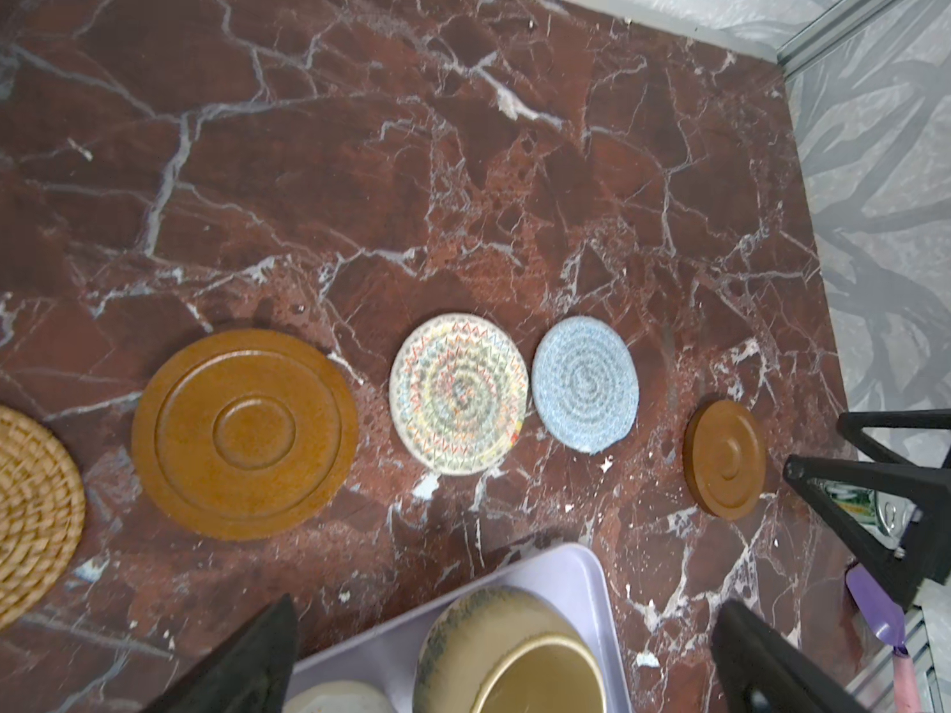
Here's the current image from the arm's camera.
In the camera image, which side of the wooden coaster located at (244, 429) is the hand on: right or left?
Right.
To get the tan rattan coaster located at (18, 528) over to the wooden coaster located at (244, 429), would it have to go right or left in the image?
Right.
